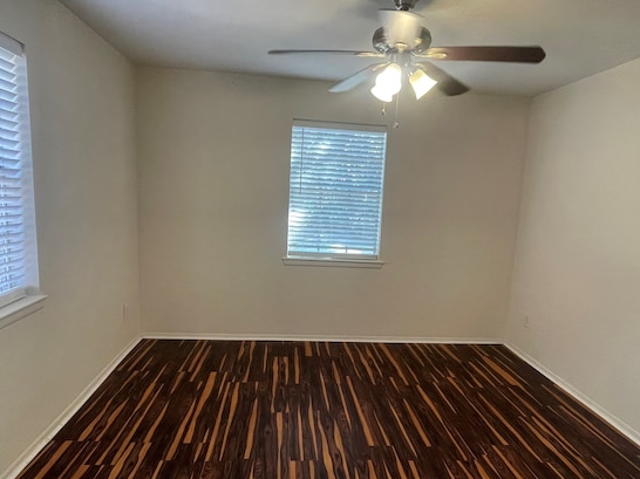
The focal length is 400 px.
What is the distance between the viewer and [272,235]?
3.70 meters

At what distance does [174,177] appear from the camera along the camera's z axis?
3580mm

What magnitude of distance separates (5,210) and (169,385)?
5.19 feet

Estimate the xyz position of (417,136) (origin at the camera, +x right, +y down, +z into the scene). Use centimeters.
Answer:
(90, -95, 371)

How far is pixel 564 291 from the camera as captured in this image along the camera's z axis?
320 cm

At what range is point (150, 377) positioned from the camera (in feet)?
9.82

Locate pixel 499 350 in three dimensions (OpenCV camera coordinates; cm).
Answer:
(176, 109, 384)

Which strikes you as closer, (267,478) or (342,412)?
(267,478)

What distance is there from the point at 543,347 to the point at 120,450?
10.8 feet

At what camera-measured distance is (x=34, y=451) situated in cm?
209

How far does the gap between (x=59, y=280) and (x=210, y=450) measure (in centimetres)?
131

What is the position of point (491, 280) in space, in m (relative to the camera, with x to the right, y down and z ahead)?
(1.71, 0.41, 3.95)

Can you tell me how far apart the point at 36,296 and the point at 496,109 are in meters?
3.83

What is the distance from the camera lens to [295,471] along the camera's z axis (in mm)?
2055

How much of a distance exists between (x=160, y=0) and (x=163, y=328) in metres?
2.71

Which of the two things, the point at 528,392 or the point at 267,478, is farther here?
the point at 528,392

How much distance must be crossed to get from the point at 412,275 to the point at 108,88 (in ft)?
9.73

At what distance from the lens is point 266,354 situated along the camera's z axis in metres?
3.50

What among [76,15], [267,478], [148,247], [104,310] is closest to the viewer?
[267,478]

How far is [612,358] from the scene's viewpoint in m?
2.70

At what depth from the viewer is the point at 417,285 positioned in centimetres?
389

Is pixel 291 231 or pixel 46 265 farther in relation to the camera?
pixel 291 231

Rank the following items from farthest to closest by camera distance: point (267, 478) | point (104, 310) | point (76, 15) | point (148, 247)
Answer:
point (148, 247) > point (104, 310) > point (76, 15) > point (267, 478)
